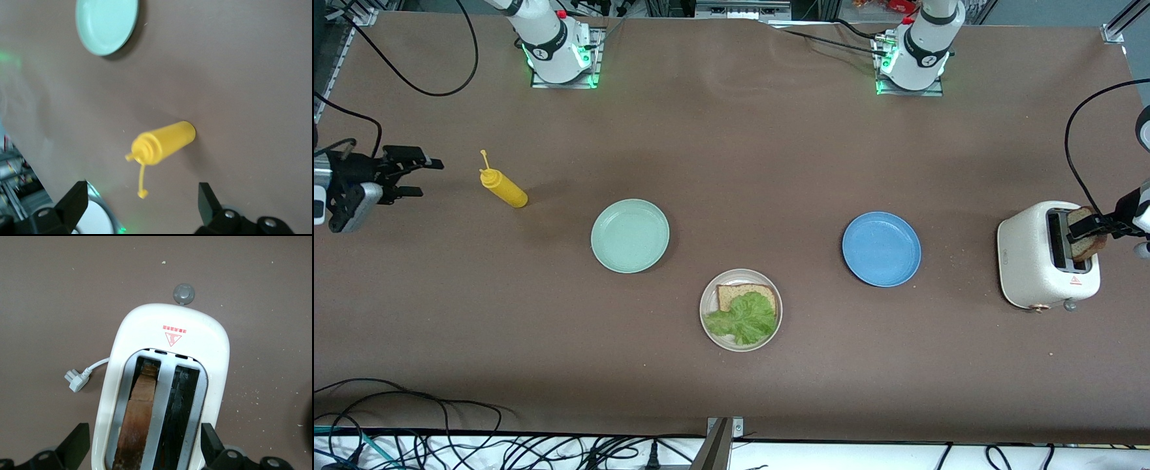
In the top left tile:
TCP approach distance the yellow bottle located at column 163, row 143 (metres): 0.109
fingertip-to-yellow bottle located at column 163, row 143 lateral offset (metres): 0.021 to the right
Fingers up or down in cam image for the yellow bottle located at column 163, row 143: up
